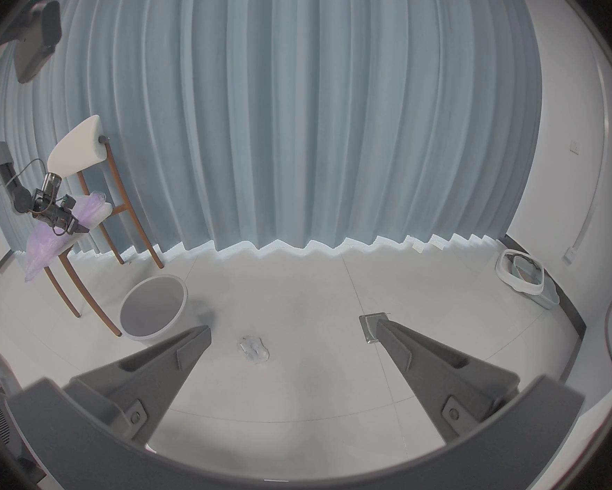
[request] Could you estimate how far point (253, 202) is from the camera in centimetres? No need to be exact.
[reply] 77cm from the camera.
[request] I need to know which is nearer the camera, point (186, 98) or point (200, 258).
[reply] It looks like point (186, 98) is nearer.
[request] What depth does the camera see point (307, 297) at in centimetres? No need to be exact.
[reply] Approximately 73cm.
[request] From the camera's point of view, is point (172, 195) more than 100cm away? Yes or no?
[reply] No.
